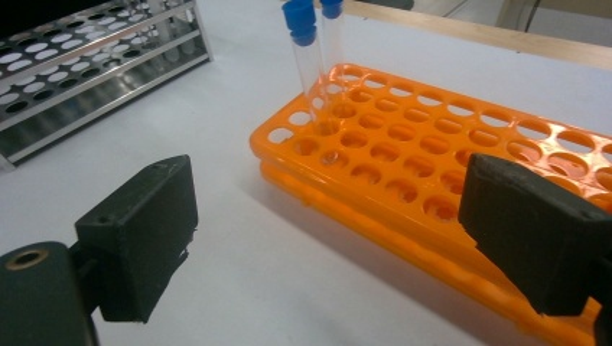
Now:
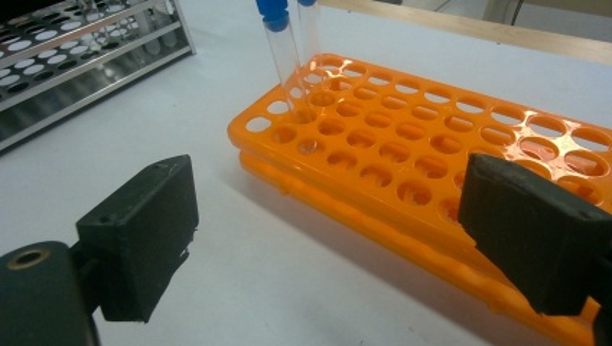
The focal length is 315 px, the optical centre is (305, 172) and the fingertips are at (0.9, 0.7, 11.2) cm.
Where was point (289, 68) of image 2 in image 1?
[312, 79]
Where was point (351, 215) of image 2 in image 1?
[373, 228]
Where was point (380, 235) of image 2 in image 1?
[402, 249]
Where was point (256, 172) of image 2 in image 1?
[277, 182]
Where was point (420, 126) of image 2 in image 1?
[444, 139]
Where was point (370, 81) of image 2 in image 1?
[391, 92]
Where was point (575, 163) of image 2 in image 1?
[606, 181]
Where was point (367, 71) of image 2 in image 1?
[388, 82]
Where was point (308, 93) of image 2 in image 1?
[329, 104]
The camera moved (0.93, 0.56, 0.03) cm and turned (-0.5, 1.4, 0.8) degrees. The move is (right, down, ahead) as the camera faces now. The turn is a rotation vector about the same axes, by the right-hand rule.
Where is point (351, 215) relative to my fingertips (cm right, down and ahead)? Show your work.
Match in image 1: (373, 228)
Lens distortion: small
Corrected for the turn = (373, 228) rotated by (0.5, -1.4, -0.8) degrees = (366, 224)
Parallax in x = 366 - 351 = 15 px
Pixels from centre = 366 - 305 = 61 px
Depth = (focal length * move right - pixels from centre * move ahead) / parallax = (315 * 0.93 - 61 * 0.03) / 15 = (292.95 - 1.83) / 15 = 291.12 / 15 = 19.4 cm
Right of the camera = (x - centre x) * depth / focal length = (351 - 305) * 19.4 / 315 = 2.8 cm
Down from the camera = (y - centre y) * depth / focal length = (215 - 172) * 19.4 / 315 = 2.6 cm
From the fingertips = (right, down, depth) - fingertips = (2.8, 2.6, 19.4) - (0.9, 0.7, 11.2) = (1.9, 1.9, 8.2) cm
Between the fingers? no
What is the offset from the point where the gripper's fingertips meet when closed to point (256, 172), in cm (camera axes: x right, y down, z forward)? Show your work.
Match in image 1: (277, 182)
Lens distortion: small, but there's too little parallax to triangulate reliably
Depth by eye ~ 22.4 cm
Right of the camera = (x - centre x) * depth / focal length = (256 - 305) * 22.4 / 315 = -3.5 cm
Down from the camera = (y - centre y) * depth / focal length = (172 - 172) * 22.4 / 315 = 0.0 cm
From the fingertips = (right, down, depth) - fingertips = (-3.5, 0.0, 22.4) - (0.9, 0.7, 11.2) = (-4.4, -0.7, 11.2) cm
Between the fingers? no
